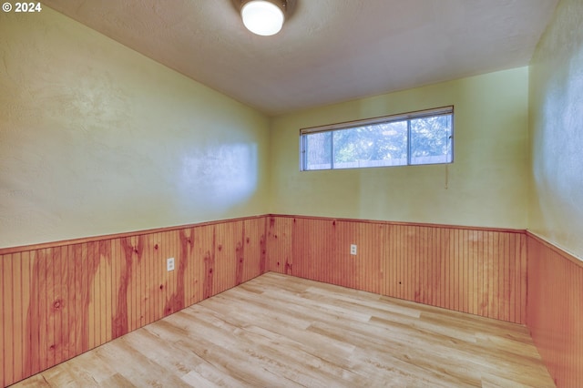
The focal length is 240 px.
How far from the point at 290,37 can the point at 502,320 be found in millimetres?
3096

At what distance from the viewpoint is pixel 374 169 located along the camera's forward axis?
2.88 metres

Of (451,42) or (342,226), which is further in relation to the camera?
(342,226)

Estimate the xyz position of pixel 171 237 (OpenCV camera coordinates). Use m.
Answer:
(-1.17, 0.42, 2.35)

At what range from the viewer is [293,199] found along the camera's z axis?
3.52 meters

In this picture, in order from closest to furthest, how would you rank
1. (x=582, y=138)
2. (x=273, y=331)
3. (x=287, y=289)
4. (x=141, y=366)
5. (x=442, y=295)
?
(x=582, y=138)
(x=141, y=366)
(x=273, y=331)
(x=442, y=295)
(x=287, y=289)

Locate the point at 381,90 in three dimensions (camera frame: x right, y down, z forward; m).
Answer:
(1.01, -1.17, 2.71)

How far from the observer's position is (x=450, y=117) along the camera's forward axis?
2496mm

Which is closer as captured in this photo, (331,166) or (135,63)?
(135,63)

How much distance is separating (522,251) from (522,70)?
164 cm

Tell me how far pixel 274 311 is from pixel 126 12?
2.67 m

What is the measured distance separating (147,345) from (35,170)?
1.45m

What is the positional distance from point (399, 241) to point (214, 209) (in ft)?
7.08

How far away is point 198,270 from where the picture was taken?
8.54 feet

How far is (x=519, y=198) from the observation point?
2207 millimetres

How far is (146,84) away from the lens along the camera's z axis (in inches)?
84.0

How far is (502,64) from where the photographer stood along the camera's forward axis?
6.97 feet

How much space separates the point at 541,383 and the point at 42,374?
3138 millimetres

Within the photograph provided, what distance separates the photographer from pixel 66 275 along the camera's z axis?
1671mm

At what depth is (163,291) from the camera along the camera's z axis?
228 cm

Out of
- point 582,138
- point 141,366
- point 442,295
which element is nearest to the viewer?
point 582,138

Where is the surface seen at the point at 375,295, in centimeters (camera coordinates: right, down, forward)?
(98, 118, 279)

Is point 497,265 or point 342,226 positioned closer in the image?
point 497,265
